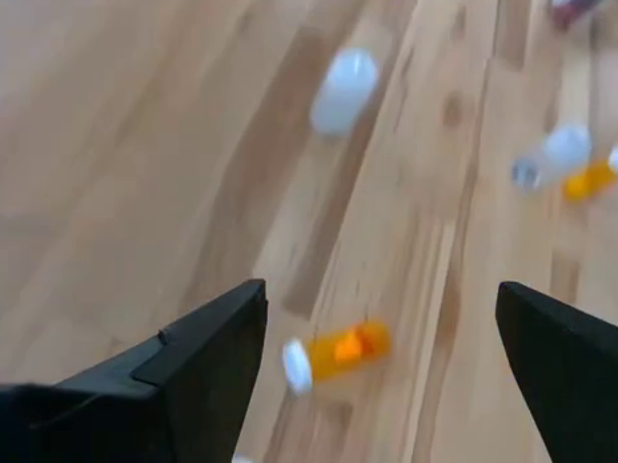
<question>The orange bottle near column 329, row 355 and the white bottle near column 346, row 88: which one is farther from the gripper's fingertips?</question>
<answer>white bottle</answer>
<question>Hey, if someone wanted to slide the white cap near column 297, row 363 so it lines up with the gripper, would they push it right or left in the photo?</question>
<answer>right</answer>
<question>The white bottle near column 346, row 88 doesn't move. Which direction in the frame, up or down, does the white cap near column 297, row 363 have to travel to reach it?</question>
<answer>up</answer>
